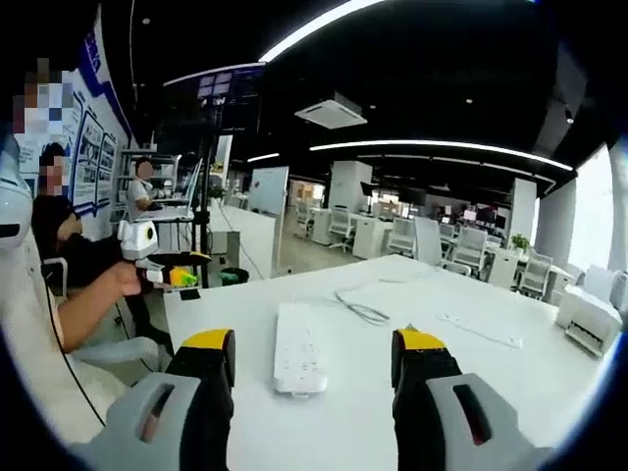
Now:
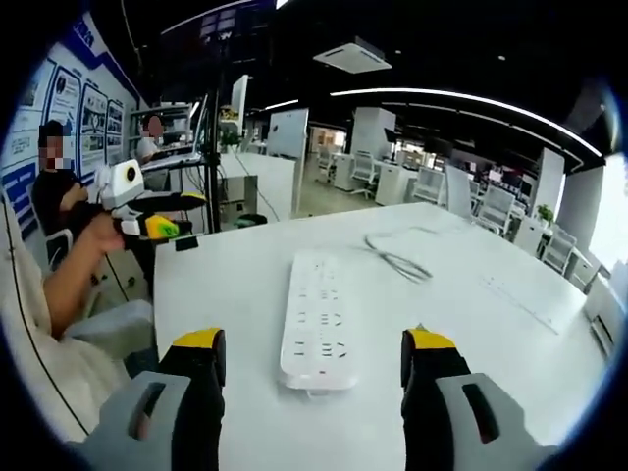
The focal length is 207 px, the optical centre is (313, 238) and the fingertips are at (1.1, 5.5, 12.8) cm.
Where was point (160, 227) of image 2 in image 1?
[182, 278]
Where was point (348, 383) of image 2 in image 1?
[320, 387]
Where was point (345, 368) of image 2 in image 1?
[318, 376]
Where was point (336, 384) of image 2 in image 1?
[312, 387]
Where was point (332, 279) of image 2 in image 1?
[308, 324]
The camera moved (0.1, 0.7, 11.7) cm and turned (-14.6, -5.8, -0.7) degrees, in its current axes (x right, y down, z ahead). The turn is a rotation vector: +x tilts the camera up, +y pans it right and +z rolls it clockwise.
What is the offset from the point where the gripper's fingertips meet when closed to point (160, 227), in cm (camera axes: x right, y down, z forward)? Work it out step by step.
Match in image 1: (182, 278)
Lens distortion: too large to triangulate
Depth by eye ≈ 20.9 cm
Right of the camera ≈ -19.3 cm
Down from the camera ≈ -1.5 cm
Offset = (right, down, depth) - fingertips = (-19.3, -1.5, 20.9) - (1.1, 5.5, 12.8) = (-20.4, -7.0, 8.1) cm
Would closing now pinch that exact spot? no
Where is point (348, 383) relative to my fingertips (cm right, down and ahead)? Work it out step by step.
Match in image 1: (320, 387)
Lens distortion: too large to triangulate
Depth by eye ≈ 14.8 cm
Right of the camera ≈ 3.1 cm
Down from the camera ≈ 12.7 cm
Offset = (right, down, depth) - fingertips = (3.1, 12.7, 14.8) - (1.1, 5.5, 12.8) = (2.0, 7.2, 2.0) cm
Would closing now pinch that exact spot? no
